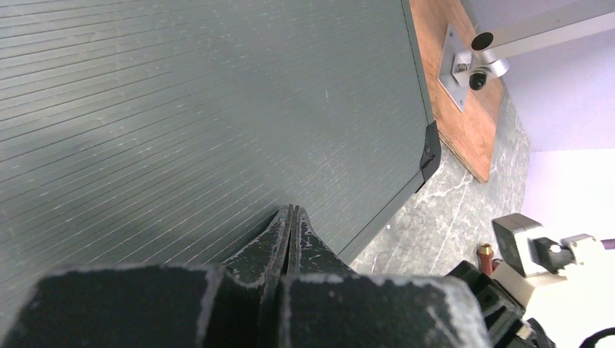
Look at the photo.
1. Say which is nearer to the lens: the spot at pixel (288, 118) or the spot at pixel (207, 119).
spot at pixel (207, 119)
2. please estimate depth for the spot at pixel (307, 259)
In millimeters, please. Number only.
83
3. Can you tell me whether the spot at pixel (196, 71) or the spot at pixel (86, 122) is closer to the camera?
spot at pixel (86, 122)
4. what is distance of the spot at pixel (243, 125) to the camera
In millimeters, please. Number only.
146
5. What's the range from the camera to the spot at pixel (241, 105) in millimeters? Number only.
145
